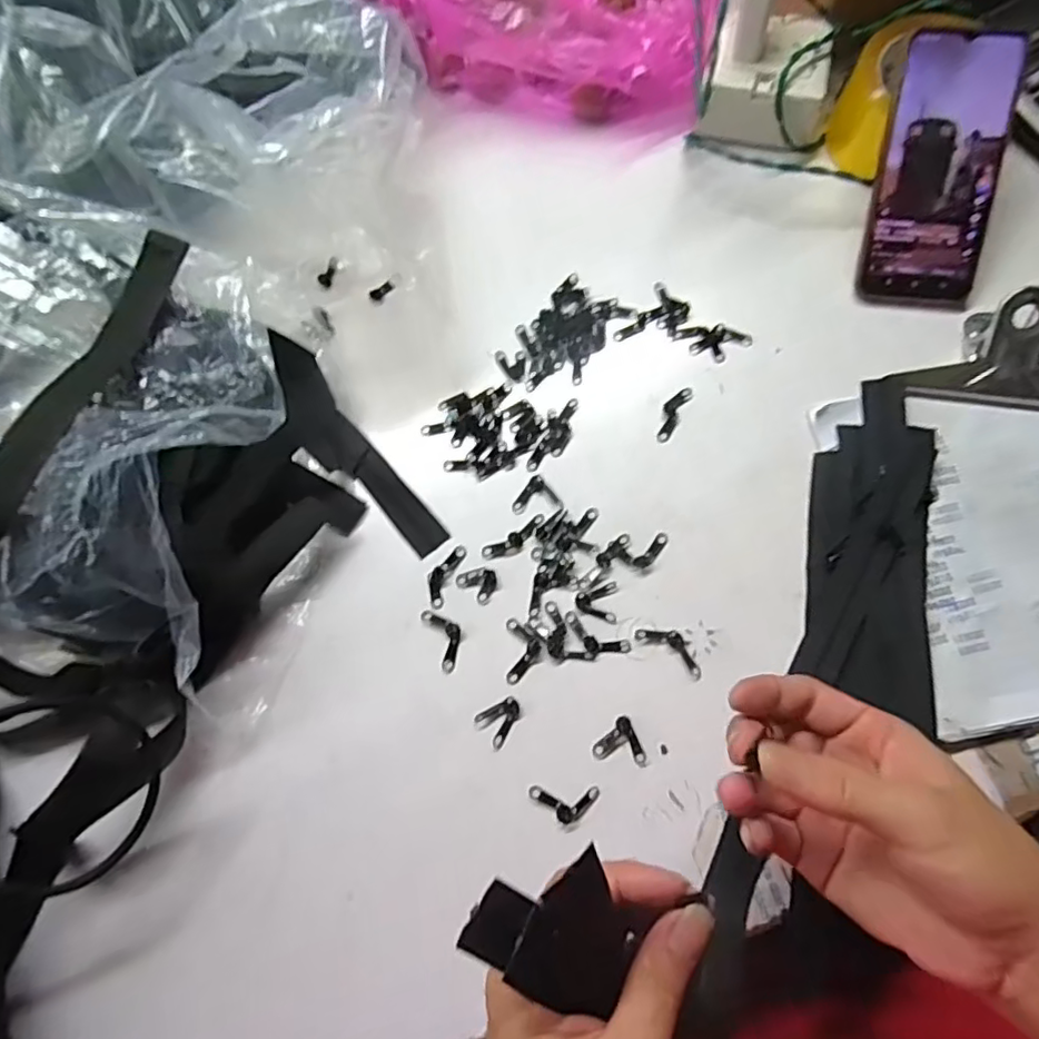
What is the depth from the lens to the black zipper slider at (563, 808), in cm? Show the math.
Edges: (528, 795), (599, 795)
Actual span across the view ≈ 4.0 cm
Span in the image = 599 - 528 = 71 px
Focal length ≈ 650 px
Depth = focal length * actual span / span in the image = 650 * 4.0 / 71 = 36.6 cm
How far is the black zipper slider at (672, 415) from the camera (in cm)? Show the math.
Edges: (687, 387), (658, 442)
Actual span across the view ≈ 4.1 cm
Span in the image = sqrt((687 - 658)^2 + (442 - 387)^2) = 62 px
Depth = focal length * actual span / span in the image = 650 * 4.1 / 62 = 43.0 cm
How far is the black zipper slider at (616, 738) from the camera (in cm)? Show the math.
Edges: (591, 751), (645, 751)
Actual span across the view ≈ 3.0 cm
Span in the image = 645 - 591 = 54 px
Depth = focal length * actual span / span in the image = 650 * 3.0 / 54 = 36.1 cm
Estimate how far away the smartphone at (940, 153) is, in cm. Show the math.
Edges: (970, 31), (906, 306)
Actual span across the view ≈ 18.7 cm
Span in the image = sqrt((970 - 906)^2 + (306 - 31)^2) = 282 px
Depth = focal length * actual span / span in the image = 650 * 18.7 / 282 = 43.1 cm
